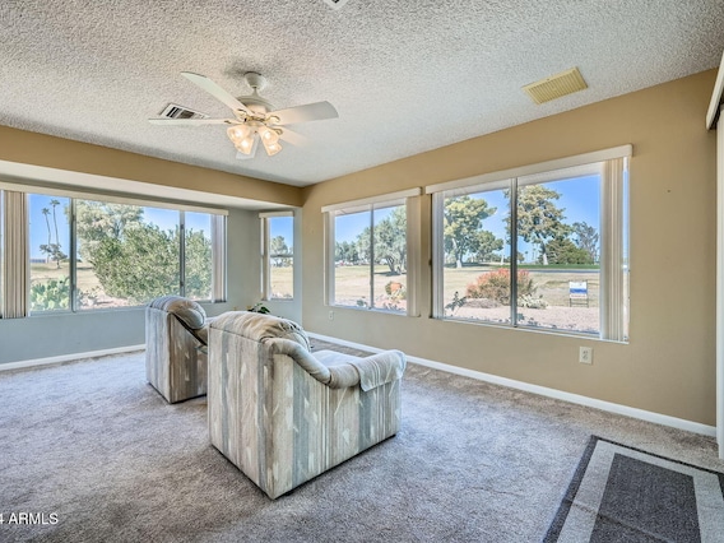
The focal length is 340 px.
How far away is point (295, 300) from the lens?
231 inches

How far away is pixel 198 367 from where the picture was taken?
3162mm

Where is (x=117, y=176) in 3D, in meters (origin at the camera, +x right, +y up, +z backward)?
(-2.73, 1.07, -3.92)

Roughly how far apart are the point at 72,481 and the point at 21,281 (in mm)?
3438

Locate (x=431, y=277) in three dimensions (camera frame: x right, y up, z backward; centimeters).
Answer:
(84, -7, -398)

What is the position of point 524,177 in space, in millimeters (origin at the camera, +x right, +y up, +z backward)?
(1582, 906, -3192)

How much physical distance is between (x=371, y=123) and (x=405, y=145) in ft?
2.45

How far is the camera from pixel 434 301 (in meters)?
3.95

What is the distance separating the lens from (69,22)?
1.90m

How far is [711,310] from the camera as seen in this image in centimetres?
224

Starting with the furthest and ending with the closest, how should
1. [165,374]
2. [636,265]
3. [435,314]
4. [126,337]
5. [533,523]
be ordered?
[126,337], [435,314], [165,374], [636,265], [533,523]

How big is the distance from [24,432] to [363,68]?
3.50m

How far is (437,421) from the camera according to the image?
8.48 ft

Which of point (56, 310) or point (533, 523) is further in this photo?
point (56, 310)

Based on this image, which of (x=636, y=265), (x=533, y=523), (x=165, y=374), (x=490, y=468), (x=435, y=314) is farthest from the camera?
(x=435, y=314)

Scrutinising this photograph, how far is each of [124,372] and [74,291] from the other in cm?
153

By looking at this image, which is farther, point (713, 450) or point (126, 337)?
point (126, 337)

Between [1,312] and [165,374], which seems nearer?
[165,374]

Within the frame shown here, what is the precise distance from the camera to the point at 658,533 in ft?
4.76

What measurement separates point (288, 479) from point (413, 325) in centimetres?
261

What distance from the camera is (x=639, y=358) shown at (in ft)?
8.30

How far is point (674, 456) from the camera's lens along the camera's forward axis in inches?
79.1

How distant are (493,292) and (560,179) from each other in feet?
4.06
